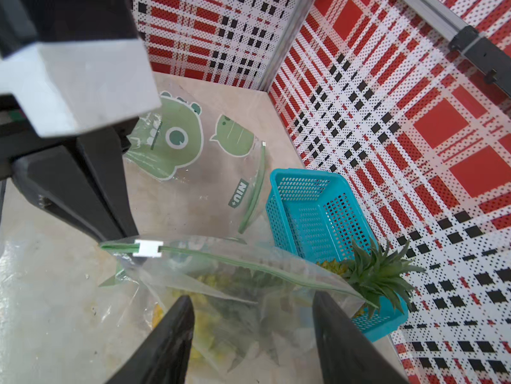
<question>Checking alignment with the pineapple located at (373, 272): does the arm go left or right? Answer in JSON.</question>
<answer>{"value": "right"}</answer>
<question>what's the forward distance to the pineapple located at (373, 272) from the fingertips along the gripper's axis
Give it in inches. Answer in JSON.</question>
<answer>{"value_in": 7.4}</answer>
